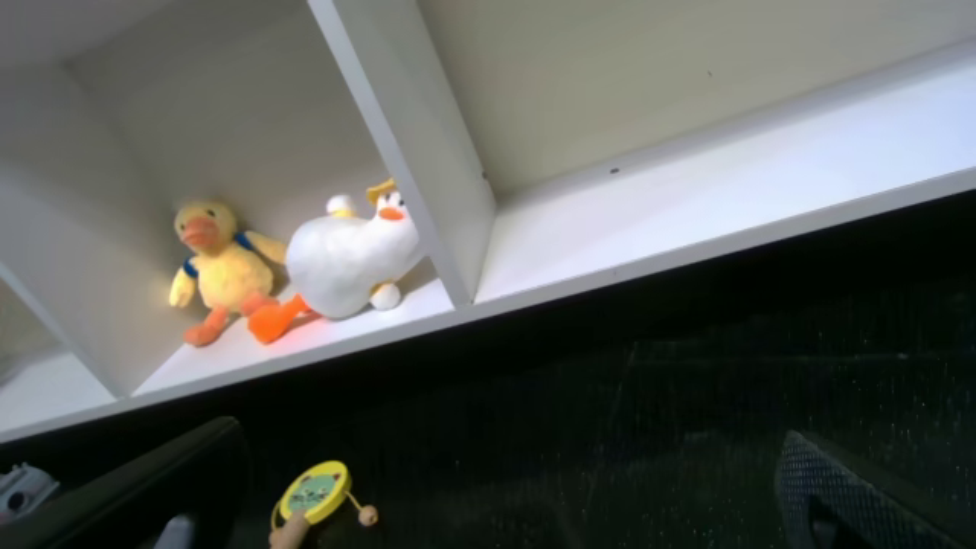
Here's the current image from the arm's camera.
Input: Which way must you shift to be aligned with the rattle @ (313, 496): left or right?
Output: left
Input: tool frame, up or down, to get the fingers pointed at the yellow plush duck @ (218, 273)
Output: down
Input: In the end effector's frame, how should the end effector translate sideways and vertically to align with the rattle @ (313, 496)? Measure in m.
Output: left by 0.121 meters / down by 0.215 meters
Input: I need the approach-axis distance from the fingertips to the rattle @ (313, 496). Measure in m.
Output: 0.157 meters
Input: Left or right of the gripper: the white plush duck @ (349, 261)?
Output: left
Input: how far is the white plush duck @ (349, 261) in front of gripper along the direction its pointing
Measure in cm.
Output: 24.2 centimeters
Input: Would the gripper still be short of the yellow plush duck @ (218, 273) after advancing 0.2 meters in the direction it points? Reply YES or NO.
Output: YES
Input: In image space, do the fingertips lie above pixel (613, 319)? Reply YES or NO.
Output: NO
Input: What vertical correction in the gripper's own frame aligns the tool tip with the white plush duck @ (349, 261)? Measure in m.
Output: down by 0.078 meters
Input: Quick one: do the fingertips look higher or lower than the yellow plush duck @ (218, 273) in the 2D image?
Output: lower
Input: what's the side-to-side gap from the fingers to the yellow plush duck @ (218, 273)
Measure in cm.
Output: left by 24.7 centimeters
